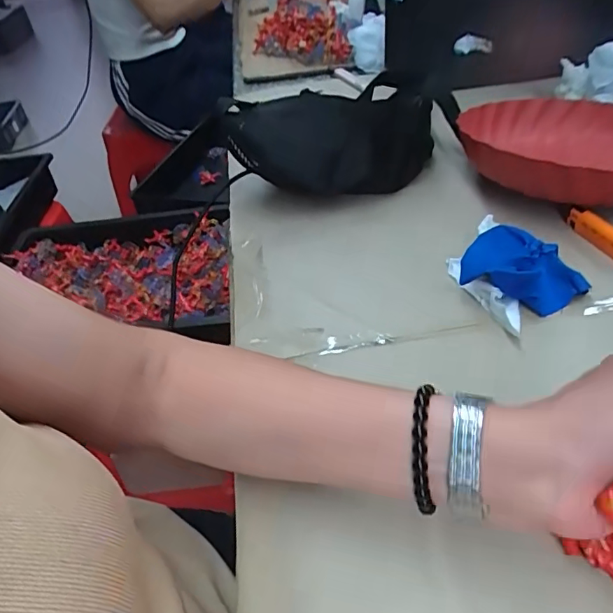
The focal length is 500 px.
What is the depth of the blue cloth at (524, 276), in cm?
42.8
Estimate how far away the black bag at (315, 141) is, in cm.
58.4
